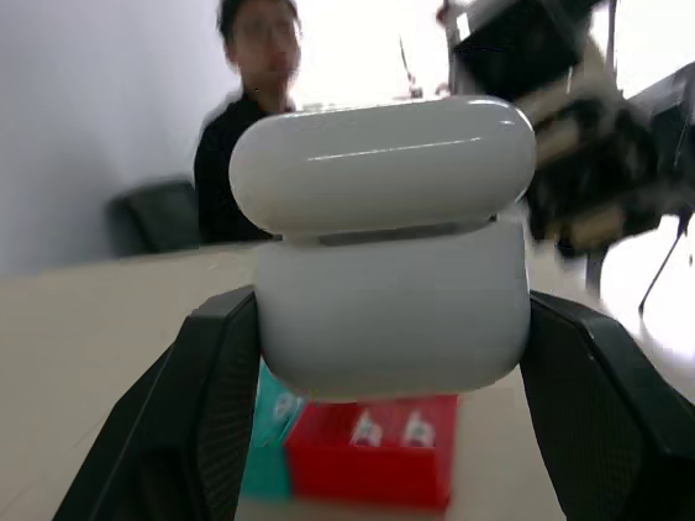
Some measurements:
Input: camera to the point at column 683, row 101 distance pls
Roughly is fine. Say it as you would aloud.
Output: One hundred fifty-six millimetres.
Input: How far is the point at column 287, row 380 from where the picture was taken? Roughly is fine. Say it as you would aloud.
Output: Ninety-three millimetres.
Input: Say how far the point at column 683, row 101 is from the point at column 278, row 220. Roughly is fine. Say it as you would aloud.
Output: One hundred forty-seven millimetres.
